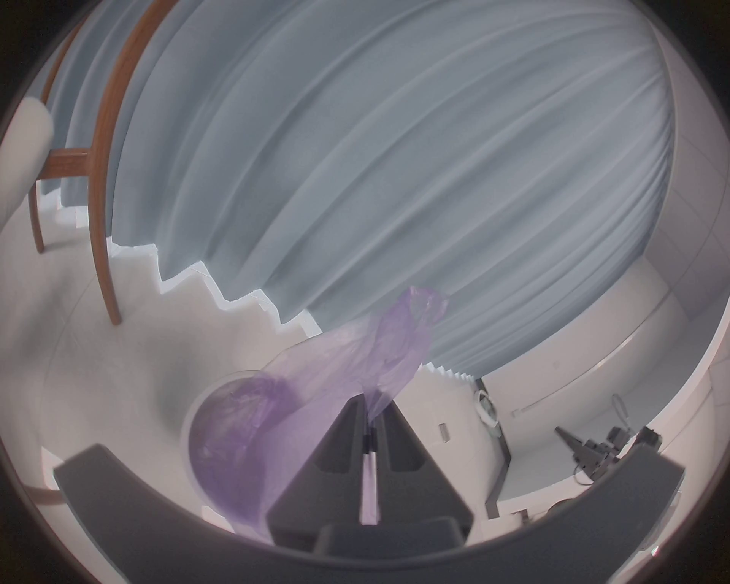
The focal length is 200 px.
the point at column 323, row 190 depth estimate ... 37.6 cm
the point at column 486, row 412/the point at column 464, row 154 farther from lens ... The point at column 486, row 412
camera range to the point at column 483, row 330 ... 102.2 cm
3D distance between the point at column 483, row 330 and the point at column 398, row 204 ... 96.0 cm
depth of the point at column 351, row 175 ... 38.5 cm
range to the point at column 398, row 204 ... 39.6 cm
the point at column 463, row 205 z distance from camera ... 45.7 cm
